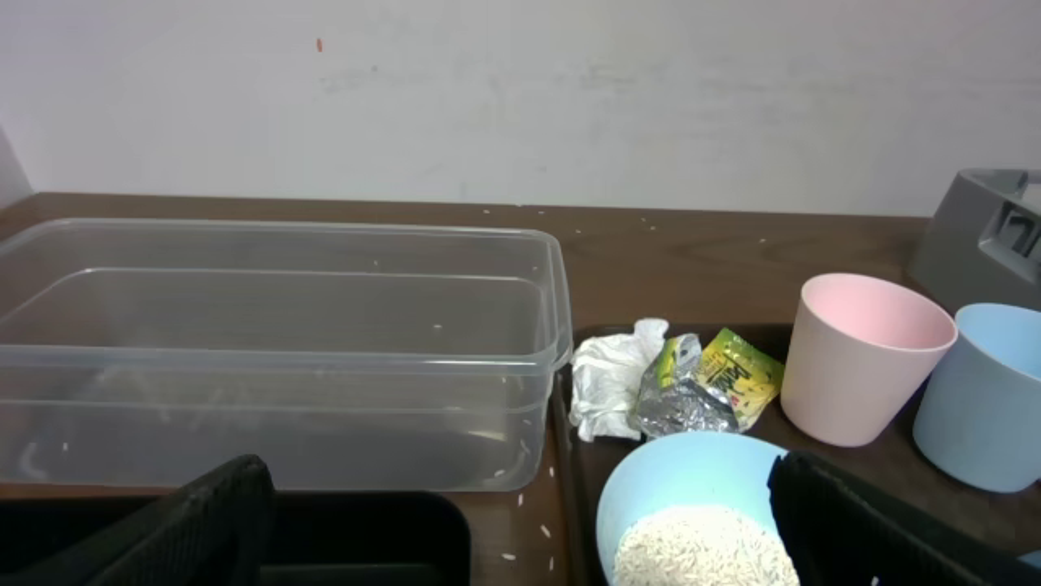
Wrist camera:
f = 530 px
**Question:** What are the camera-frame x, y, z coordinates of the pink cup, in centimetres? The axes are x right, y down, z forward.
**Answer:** (17.2, 2.9, 26.4)

